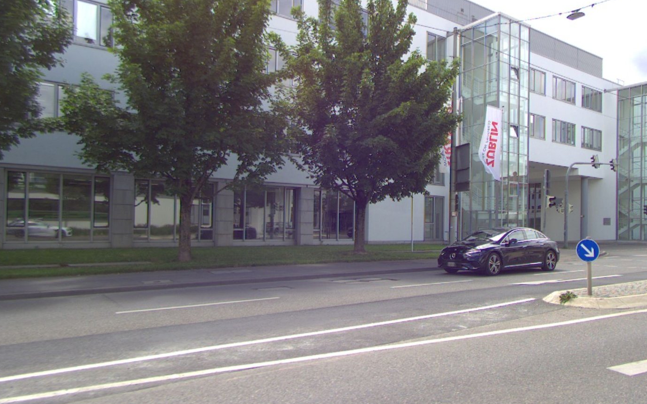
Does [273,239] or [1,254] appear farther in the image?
[273,239]

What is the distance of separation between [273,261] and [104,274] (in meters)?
5.32

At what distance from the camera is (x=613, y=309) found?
752 centimetres

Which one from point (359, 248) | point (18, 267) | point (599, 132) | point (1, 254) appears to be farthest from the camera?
point (599, 132)

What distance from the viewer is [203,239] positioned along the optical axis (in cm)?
2355

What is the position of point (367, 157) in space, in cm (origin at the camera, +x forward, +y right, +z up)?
(1835, 174, 170)

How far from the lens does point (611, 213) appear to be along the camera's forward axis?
43357 millimetres

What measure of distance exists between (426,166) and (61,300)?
1382cm

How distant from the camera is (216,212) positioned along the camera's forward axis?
23528 mm

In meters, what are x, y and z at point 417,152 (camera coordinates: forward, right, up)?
(18.29, 3.76, 1.89)

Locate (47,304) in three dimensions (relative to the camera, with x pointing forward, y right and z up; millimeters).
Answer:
(9037, -5306, -1906)

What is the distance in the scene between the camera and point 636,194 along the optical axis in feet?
136

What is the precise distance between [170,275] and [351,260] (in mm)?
7140

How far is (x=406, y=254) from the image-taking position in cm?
1994

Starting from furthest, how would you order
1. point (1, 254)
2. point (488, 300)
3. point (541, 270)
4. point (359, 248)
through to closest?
1. point (359, 248)
2. point (1, 254)
3. point (541, 270)
4. point (488, 300)

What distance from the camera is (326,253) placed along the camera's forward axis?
19413 mm

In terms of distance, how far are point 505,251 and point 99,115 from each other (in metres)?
12.7

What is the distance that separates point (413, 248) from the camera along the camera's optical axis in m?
23.1

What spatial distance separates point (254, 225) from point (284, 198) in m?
2.88

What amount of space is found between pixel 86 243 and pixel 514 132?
25556 mm

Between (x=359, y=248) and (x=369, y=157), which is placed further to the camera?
(x=359, y=248)

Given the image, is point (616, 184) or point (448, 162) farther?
point (616, 184)

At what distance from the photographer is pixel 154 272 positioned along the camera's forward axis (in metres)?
13.4
